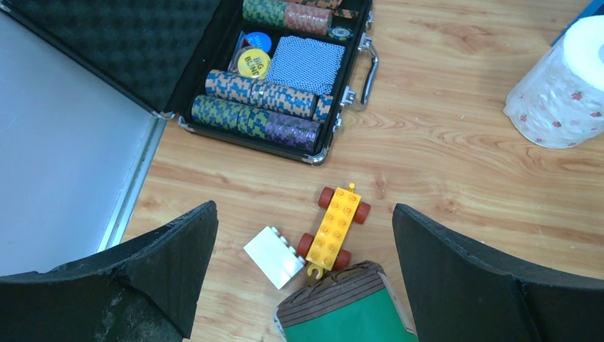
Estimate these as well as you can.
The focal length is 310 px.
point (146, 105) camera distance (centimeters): 38.7
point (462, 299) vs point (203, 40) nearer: point (462, 299)
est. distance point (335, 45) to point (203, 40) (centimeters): 19.4
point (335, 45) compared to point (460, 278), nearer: point (460, 278)
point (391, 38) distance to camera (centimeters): 48.5
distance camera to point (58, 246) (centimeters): 38.5
